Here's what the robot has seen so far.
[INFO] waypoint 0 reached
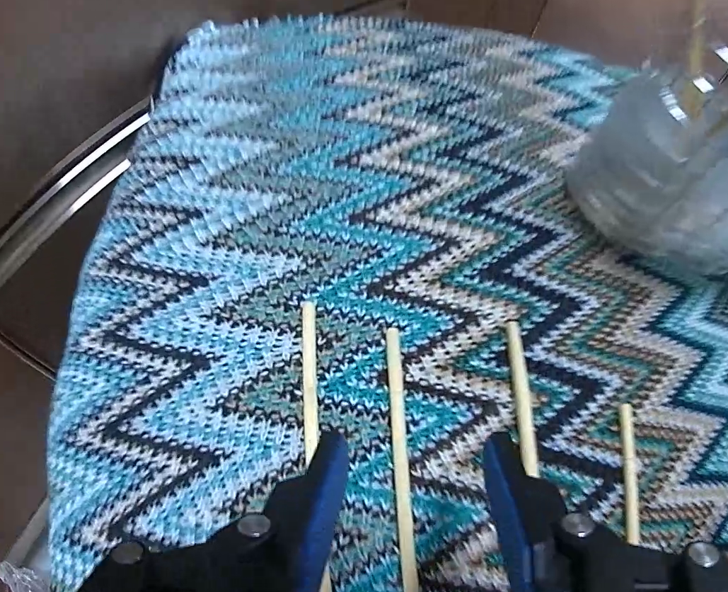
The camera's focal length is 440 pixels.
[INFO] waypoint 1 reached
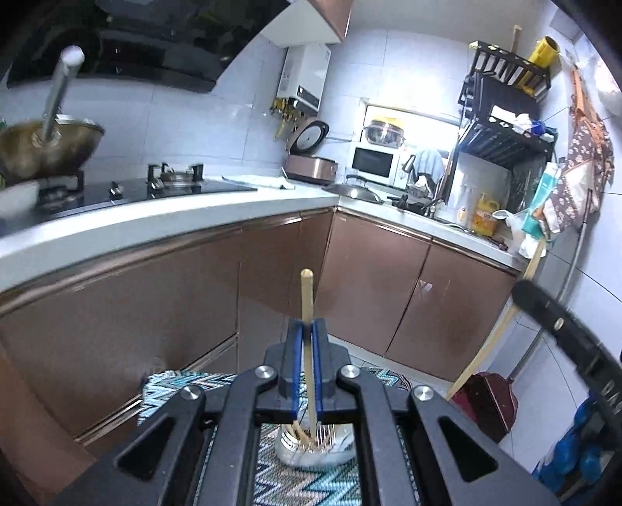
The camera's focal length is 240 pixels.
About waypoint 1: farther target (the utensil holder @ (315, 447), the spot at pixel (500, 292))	the spot at pixel (500, 292)
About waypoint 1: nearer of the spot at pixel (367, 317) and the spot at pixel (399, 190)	the spot at pixel (367, 317)
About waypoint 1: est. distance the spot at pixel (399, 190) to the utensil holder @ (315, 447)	1433 millimeters
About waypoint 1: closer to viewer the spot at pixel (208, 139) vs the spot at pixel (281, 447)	the spot at pixel (281, 447)
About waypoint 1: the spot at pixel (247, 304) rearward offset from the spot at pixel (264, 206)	97 millimeters
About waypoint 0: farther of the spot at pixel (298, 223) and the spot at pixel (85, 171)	the spot at pixel (85, 171)
